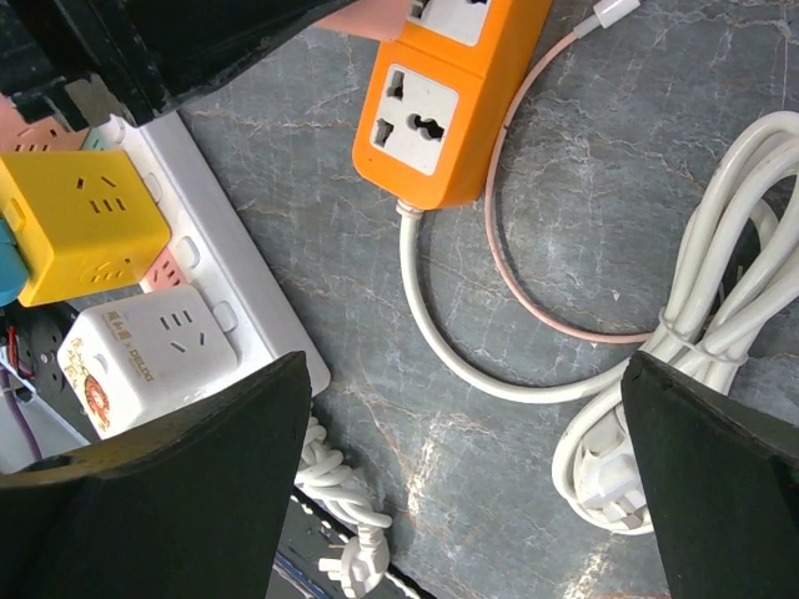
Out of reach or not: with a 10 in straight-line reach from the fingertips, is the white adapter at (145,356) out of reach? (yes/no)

no

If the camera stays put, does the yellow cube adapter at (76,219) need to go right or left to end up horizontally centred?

right

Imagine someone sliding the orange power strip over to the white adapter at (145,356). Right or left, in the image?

left

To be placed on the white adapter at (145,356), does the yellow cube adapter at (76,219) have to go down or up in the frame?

down

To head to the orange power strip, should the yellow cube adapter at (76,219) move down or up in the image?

up

